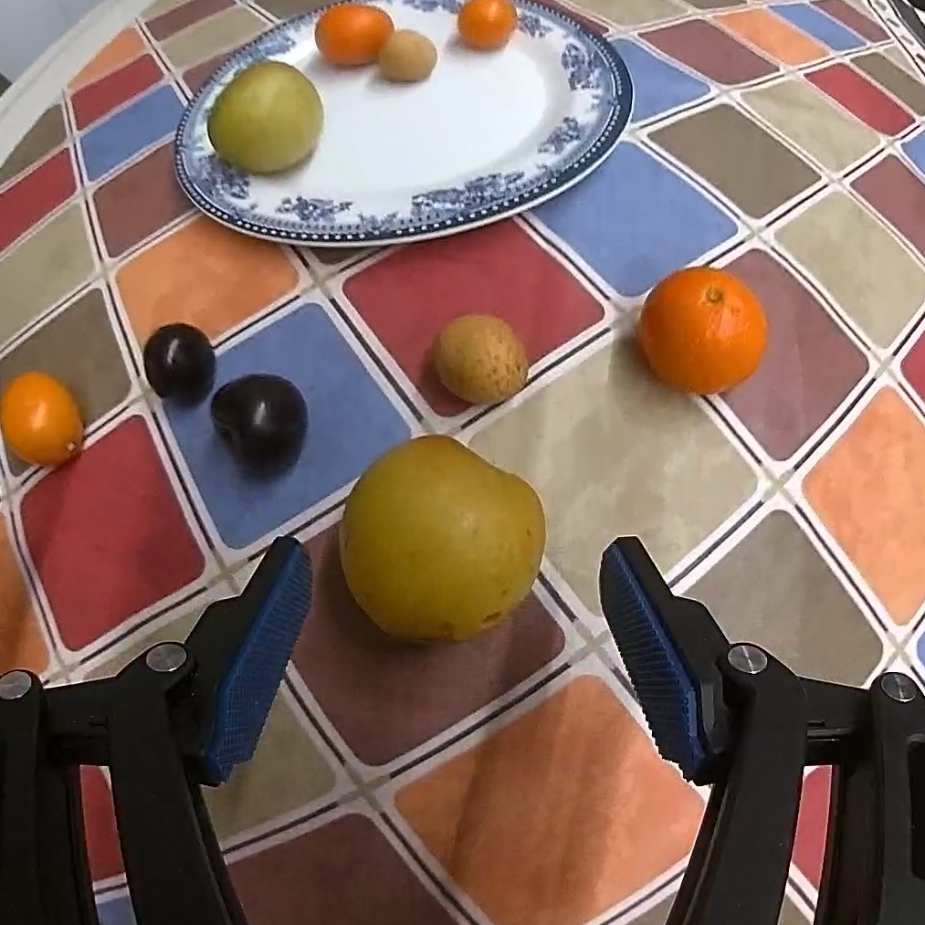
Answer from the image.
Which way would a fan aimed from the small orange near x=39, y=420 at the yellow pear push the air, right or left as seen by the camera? right
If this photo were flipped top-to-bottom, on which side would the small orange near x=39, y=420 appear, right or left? left
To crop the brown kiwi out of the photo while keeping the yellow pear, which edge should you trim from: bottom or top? top
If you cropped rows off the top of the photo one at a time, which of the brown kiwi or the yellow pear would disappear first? the brown kiwi
